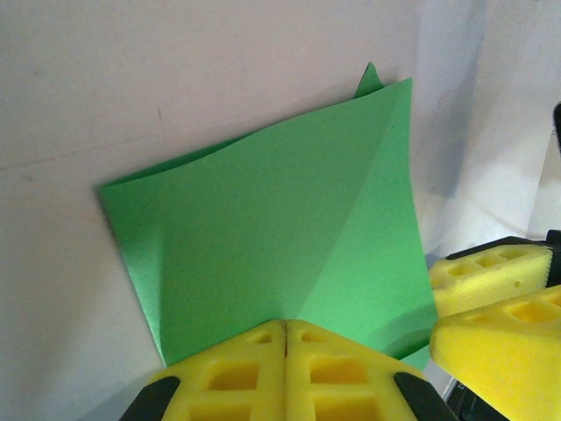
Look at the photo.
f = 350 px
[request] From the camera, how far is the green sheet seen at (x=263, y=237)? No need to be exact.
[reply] I'd estimate 8 centimetres.
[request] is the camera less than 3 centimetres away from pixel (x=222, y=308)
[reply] No
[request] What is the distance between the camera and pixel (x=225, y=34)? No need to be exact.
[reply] 6 centimetres.
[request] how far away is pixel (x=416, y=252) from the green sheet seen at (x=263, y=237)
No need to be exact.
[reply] About 7 centimetres apart.
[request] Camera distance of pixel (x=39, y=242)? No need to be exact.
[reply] The depth is 5 centimetres.
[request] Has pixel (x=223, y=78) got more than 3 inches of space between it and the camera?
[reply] No
